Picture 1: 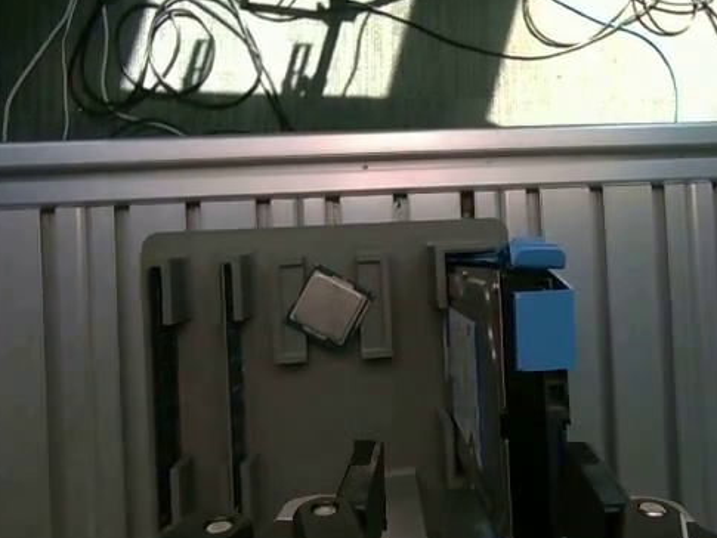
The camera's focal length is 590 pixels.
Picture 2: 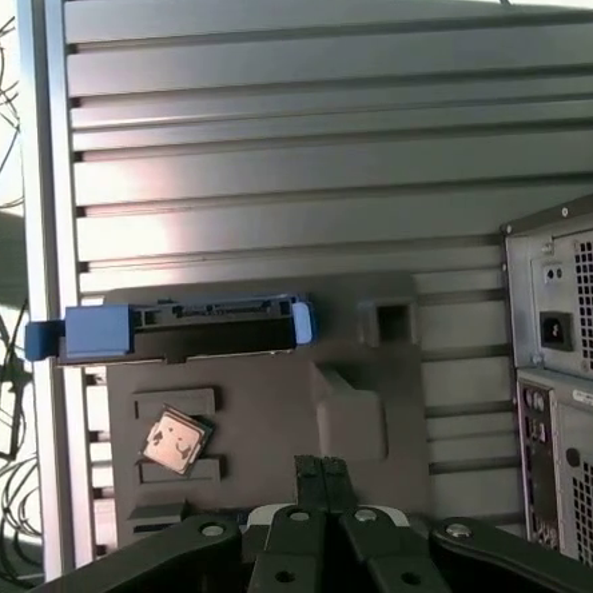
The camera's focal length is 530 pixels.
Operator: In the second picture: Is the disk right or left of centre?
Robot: left
